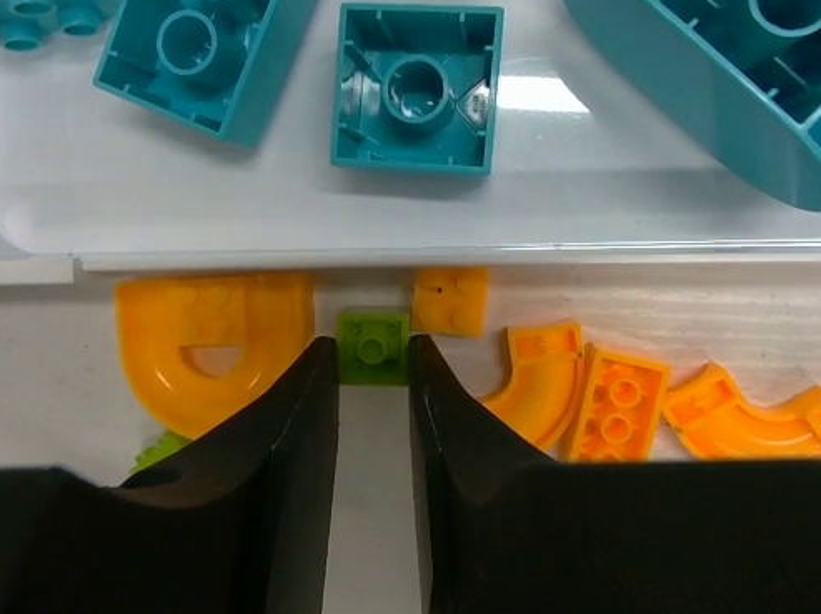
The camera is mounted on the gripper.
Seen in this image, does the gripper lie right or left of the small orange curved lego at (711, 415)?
left

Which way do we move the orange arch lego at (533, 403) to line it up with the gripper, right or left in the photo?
left

